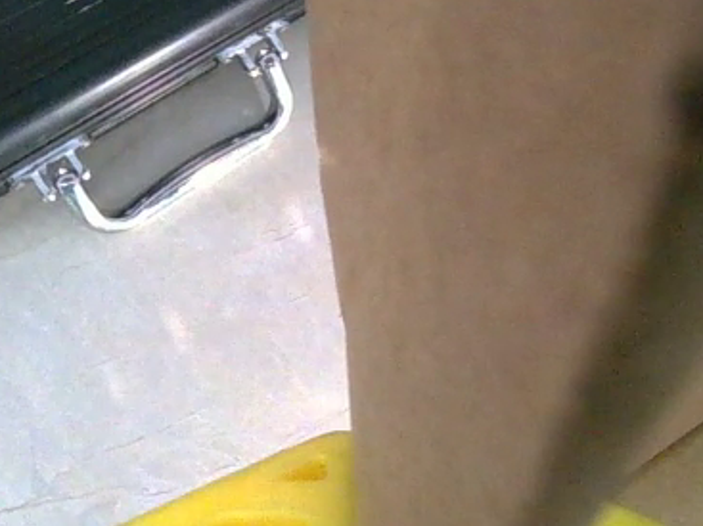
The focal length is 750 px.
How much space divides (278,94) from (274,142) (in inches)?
0.95

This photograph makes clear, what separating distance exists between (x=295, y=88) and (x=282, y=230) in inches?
2.60

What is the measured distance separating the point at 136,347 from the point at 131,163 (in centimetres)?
7.8

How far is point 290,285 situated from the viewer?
1.099ft

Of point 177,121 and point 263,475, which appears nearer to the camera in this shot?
point 263,475

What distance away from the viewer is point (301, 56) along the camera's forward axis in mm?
344

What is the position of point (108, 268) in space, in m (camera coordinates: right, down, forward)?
(-0.101, 0.002, 0.319)

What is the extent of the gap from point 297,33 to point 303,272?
11.2 cm

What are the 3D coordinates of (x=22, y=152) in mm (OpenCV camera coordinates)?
(-117, -40, 267)

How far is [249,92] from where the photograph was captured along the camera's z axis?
1.104ft

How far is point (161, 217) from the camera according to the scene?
0.326m

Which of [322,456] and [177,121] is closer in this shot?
[322,456]

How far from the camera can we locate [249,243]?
1.092 feet

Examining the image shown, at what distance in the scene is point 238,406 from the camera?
32.6 centimetres

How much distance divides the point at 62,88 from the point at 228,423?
0.151m

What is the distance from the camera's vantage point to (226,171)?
33.2 cm

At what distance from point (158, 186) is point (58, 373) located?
0.280ft

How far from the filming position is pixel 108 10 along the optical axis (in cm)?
26.3

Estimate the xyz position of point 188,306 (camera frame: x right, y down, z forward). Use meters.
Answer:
(-0.069, 0.018, 0.325)

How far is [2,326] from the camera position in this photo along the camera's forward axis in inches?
12.19

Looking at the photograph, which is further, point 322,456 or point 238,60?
point 238,60
